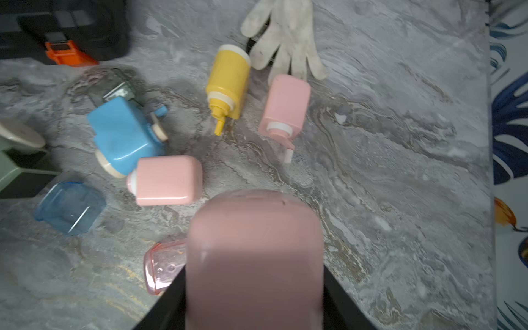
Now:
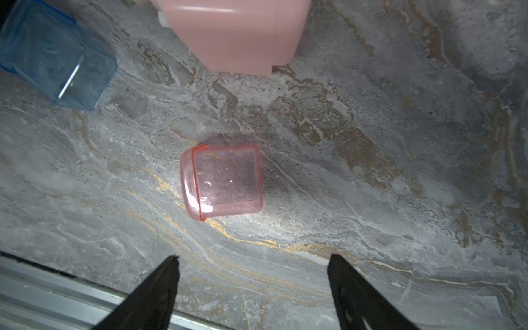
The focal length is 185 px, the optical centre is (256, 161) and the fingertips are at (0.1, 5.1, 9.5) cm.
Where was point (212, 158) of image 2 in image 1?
[164, 251]
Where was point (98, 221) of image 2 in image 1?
[81, 312]
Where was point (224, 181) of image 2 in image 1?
[170, 266]
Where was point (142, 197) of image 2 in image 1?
[116, 286]
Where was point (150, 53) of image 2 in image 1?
[127, 195]
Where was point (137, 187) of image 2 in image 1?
[113, 280]
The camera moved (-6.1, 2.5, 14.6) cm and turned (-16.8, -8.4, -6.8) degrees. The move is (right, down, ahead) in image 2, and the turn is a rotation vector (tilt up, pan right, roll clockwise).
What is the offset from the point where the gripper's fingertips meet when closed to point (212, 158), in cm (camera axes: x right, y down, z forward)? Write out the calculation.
Same point in image 1: (164, 251)
Lens distortion: small, but non-square pixels can throw off triangulation
Depth ≈ 16.3 cm
Right of the camera = (x - centre x) · depth / focal length = (212 - 256) · 16.3 / 185 = -3.9 cm
Down from the camera = (y - centre y) · depth / focal length = (158 - 161) · 16.3 / 185 = -0.3 cm
From the fingertips = (right, down, depth) - fingertips = (-3.9, -0.3, 16.3) - (0.1, 5.1, 9.5) = (-4.0, -5.4, 6.8) cm
If I closed now, would that point be between the fingertips? no
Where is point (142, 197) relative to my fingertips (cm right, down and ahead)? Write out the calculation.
Same point in image 1: (116, 286)
Lens distortion: small, but non-square pixels can throw off triangulation
Depth ≈ 17.0 cm
Right of the camera ≈ -10.4 cm
Down from the camera ≈ 3.1 cm
From the fingertips = (right, down, depth) - fingertips = (-10.4, 3.1, 17.0) - (0.1, 5.1, 9.5) = (-10.5, -2.0, 7.5) cm
If I closed now, would that point be between the fingertips? no
